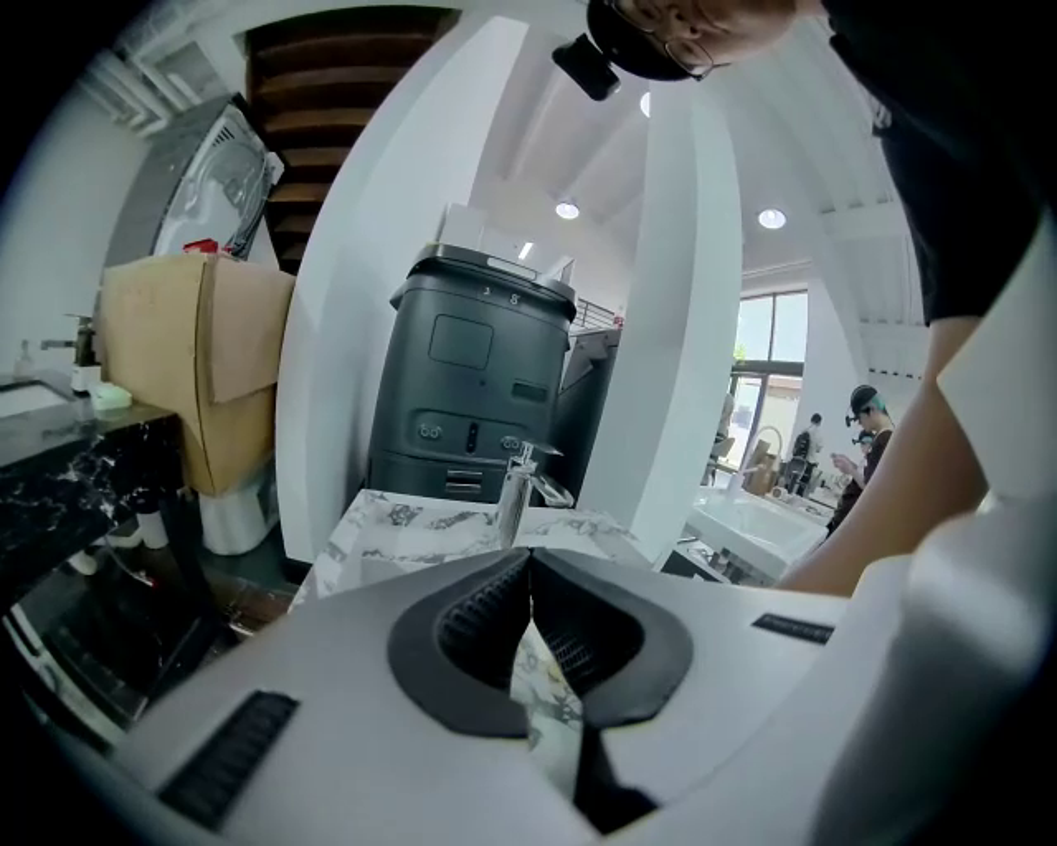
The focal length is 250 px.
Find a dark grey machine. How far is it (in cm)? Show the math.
Location: (471, 397)
Edge pixels: (385, 363), (558, 391)
Span in the image = sqrt((558 - 385)^2 + (391 - 363)^2) = 175 px
Physical span: about 50.7 cm
Distance = focal length * physical span / span in the image = 250 * 50.7 / 175 = 72.4 cm
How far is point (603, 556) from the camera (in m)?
0.396
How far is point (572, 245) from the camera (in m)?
4.170
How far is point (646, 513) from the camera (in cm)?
53.0
